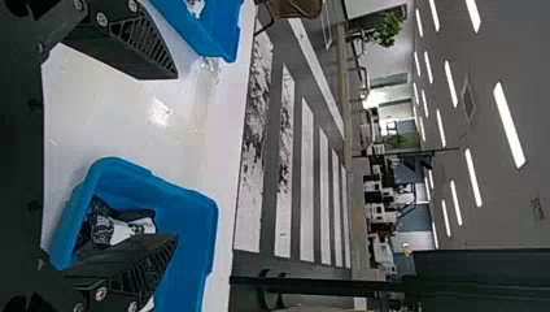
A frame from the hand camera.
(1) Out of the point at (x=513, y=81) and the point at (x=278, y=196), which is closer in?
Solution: the point at (x=278, y=196)
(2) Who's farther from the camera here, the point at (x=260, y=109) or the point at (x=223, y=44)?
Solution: the point at (x=260, y=109)
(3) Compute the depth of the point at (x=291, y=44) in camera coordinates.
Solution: 3.96 m
